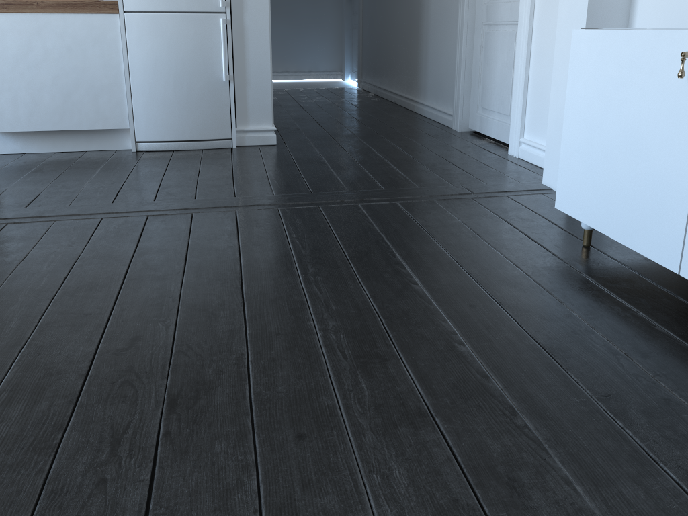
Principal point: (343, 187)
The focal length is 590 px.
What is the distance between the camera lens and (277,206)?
2503 mm

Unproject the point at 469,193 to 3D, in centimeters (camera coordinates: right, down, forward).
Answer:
(57, 3, 270)

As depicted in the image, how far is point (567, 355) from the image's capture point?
1375 millimetres

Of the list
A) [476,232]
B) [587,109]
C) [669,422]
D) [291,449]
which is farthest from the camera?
[476,232]

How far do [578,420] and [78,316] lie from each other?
48.3 inches

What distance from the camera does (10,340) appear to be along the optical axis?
4.69ft

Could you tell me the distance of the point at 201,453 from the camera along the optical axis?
106 centimetres

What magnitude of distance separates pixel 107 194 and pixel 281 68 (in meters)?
6.02

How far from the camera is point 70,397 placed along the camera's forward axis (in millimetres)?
1213

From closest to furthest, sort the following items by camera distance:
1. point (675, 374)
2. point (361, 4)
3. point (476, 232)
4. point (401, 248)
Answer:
point (675, 374), point (401, 248), point (476, 232), point (361, 4)

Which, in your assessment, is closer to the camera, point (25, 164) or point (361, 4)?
point (25, 164)

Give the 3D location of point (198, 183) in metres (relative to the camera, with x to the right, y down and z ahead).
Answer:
(-0.71, -0.02, 2.88)

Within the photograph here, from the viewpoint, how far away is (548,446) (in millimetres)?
1076

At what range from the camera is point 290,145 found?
380 cm

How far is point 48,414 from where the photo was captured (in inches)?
45.6

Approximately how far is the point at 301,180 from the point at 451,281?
1.31 metres

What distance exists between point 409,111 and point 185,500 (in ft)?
15.1

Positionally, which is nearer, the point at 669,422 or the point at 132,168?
the point at 669,422

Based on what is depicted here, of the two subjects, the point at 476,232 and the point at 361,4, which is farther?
the point at 361,4

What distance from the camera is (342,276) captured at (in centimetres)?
181

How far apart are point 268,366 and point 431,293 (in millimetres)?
569

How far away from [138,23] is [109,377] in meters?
2.61

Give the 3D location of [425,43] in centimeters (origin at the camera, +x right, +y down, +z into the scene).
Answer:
(69, -122, 500)
